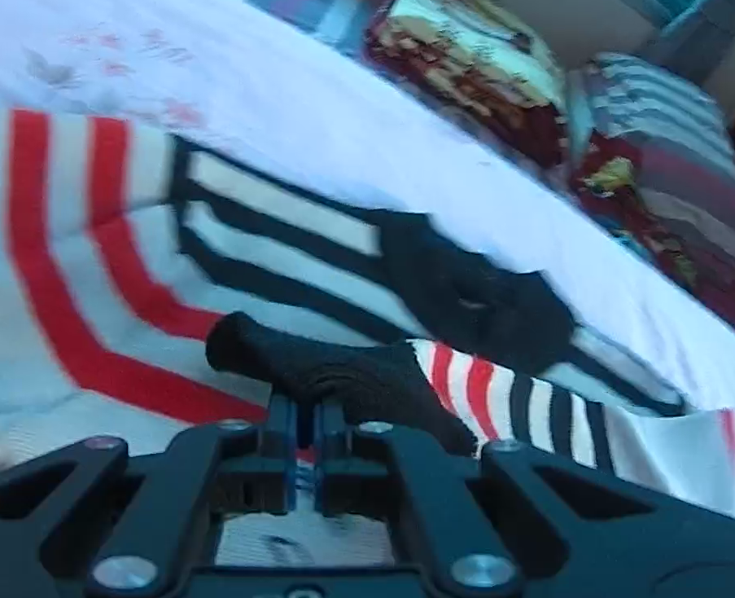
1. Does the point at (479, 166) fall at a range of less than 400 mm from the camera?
no
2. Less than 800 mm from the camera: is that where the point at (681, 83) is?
no
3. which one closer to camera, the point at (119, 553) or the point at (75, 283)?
point at (119, 553)
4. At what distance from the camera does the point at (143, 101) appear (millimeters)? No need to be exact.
322
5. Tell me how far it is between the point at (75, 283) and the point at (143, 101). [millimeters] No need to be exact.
154
